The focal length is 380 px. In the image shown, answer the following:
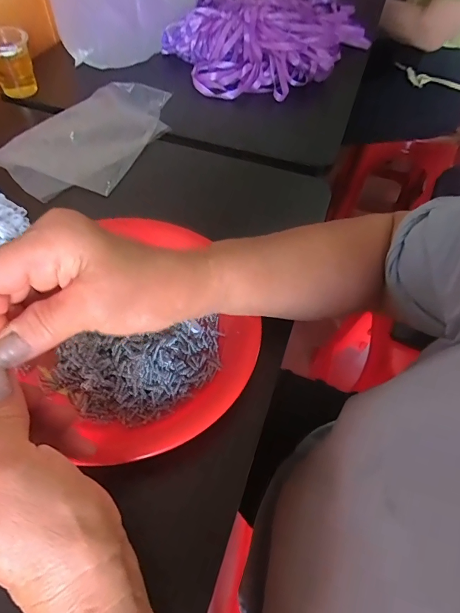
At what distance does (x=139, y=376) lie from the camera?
0.28m

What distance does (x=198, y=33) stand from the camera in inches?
23.79

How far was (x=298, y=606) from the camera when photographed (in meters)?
0.25

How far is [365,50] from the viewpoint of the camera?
687mm

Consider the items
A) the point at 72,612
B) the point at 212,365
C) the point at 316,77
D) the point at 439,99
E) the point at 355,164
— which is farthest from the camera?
the point at 355,164

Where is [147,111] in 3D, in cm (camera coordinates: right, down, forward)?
(-10.9, -25.5, 51.4)

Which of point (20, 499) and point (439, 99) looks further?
point (439, 99)

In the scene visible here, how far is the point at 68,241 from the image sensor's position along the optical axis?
180mm

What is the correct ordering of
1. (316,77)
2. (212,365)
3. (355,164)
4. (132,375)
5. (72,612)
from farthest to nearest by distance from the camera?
(355,164) → (316,77) → (212,365) → (132,375) → (72,612)

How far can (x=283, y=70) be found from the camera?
584 millimetres

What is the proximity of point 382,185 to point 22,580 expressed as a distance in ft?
5.61

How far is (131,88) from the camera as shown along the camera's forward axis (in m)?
0.52

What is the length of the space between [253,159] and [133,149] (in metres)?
0.15

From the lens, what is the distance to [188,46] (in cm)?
60.9

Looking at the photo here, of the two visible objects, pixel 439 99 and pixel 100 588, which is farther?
pixel 439 99

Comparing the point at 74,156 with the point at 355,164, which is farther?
the point at 355,164

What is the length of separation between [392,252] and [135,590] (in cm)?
27.8

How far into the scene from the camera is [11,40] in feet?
1.72

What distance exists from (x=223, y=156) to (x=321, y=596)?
1.513 feet

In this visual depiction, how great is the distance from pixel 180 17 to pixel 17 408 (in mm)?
654

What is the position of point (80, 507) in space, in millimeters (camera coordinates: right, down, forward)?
(-65, 87, 162)

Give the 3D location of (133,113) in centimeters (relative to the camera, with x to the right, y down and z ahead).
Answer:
(-12.7, -25.3, 51.3)
